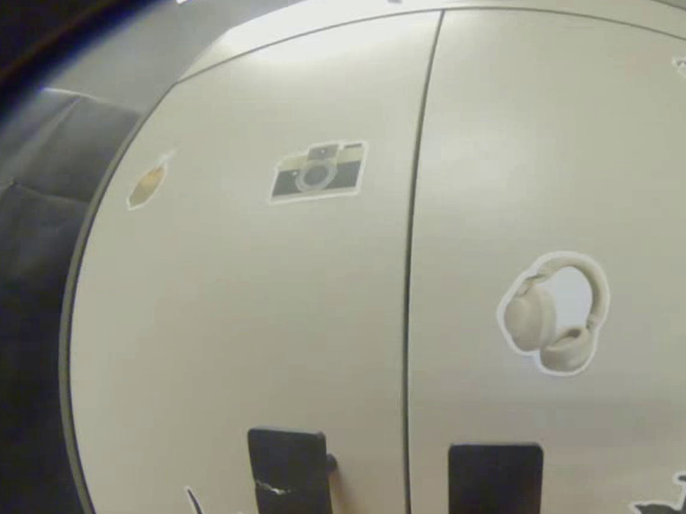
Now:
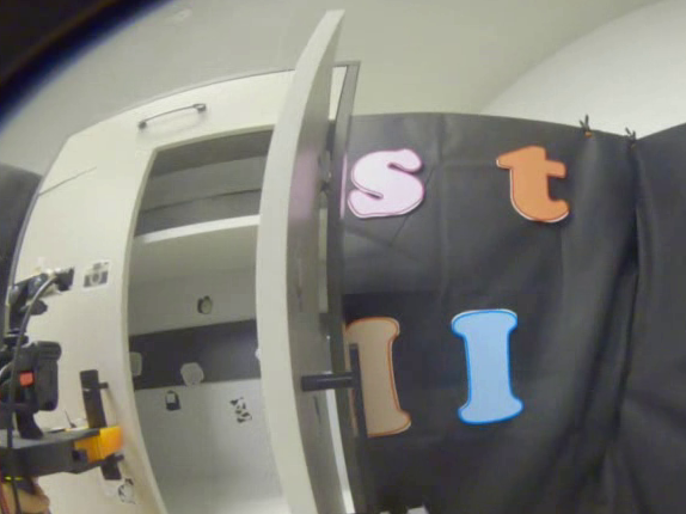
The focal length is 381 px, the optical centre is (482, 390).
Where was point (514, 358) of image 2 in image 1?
out of view
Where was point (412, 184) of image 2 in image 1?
out of view
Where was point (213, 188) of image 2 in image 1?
hidden
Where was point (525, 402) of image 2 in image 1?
out of view
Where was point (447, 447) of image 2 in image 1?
out of view
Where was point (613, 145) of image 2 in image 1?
out of view
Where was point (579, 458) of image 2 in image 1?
out of view
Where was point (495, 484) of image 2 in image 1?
out of view
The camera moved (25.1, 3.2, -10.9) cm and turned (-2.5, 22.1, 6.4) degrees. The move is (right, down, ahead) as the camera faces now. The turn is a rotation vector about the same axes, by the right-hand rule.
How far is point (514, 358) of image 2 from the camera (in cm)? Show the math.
Match in image 1: out of view, so can't triangulate
Estimated depth: about 82.0 cm
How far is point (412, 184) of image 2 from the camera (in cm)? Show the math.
Match in image 1: out of view, so can't triangulate
Estimated depth: about 68.6 cm
